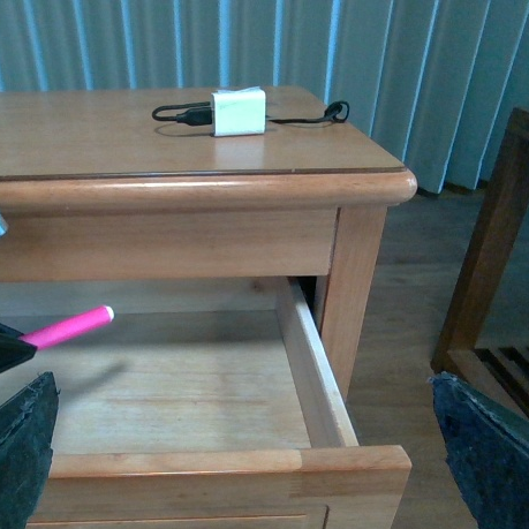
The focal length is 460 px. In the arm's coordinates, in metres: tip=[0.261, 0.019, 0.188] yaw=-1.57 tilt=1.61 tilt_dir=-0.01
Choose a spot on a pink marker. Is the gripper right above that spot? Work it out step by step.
Pink marker: pixel (57, 333)
Where the gripper would land: (234, 509)
Gap right in the picture ~ -0.120 m
Gap up in the picture ~ 0.209 m
Picture right, in the arm's axes = (cos(yaw), sin(yaw)) = (cos(-1.57), sin(-1.57)) = (0.001, -1.000)
Picture up, in the arm's axes = (-sin(yaw), cos(yaw)) = (1.000, 0.001)
Move = gap right * picture right + gap up * picture up = -0.120 * (0.001, -1.000) + 0.209 * (1.000, 0.001) = (0.209, 0.120) m
Goal = tip + move = (0.261, 0.019) + (0.209, 0.120) = (0.470, 0.139) m
Length of the move = sqrt(0.209**2 + 0.120**2) = 0.241 m
Lined up (within 0.02 m)? 0.241 >= 0.02, so no
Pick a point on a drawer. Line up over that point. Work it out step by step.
Drawer: pixel (203, 425)
Where the gripper would land: (234, 509)
Gap right in the picture ~ -0.012 m
Gap up in the picture ~ 0.208 m
Picture right, in the arm's axes = (cos(yaw), sin(yaw)) = (cos(-1.57), sin(-1.57)) = (0.001, -1.000)
Picture up, in the arm's axes = (-sin(yaw), cos(yaw)) = (1.000, 0.001)
Move = gap right * picture right + gap up * picture up = -0.012 * (0.001, -1.000) + 0.208 * (1.000, 0.001) = (0.208, 0.012) m
Goal = tip + move = (0.261, 0.019) + (0.208, 0.012) = (0.469, 0.031) m
Length of the move = sqrt(0.208**2 + 0.012**2) = 0.208 m
Lined up to begin with (within 0.02 m)? 0.208 >= 0.02, so no
